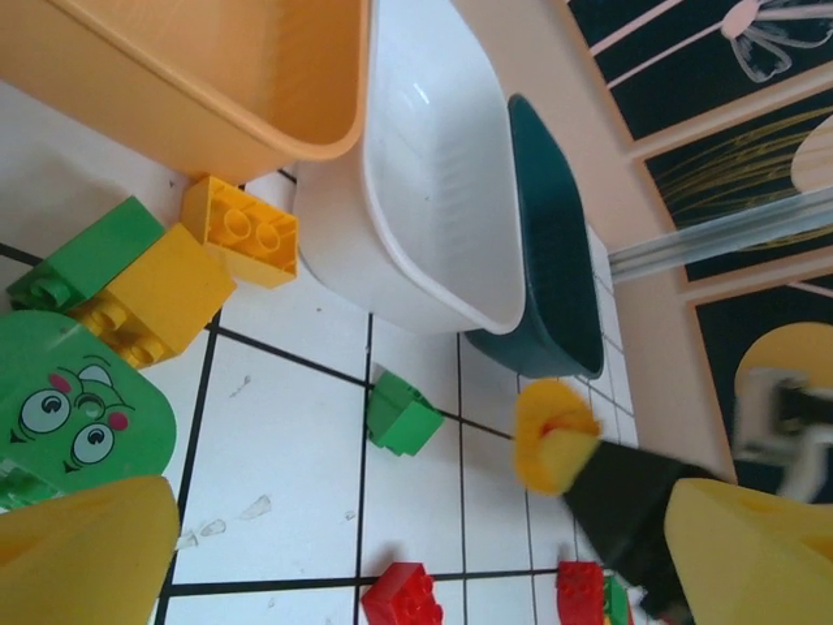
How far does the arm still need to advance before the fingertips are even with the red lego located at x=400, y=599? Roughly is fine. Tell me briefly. About 4 inches.
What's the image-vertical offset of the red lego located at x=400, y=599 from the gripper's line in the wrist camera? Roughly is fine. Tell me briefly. Looks like 6 inches down.
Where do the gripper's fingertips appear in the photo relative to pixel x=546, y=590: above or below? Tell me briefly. The gripper's fingertips appear above pixel x=546, y=590 in the photo.
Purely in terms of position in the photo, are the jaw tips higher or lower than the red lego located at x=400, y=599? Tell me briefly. The jaw tips are higher in the photo.
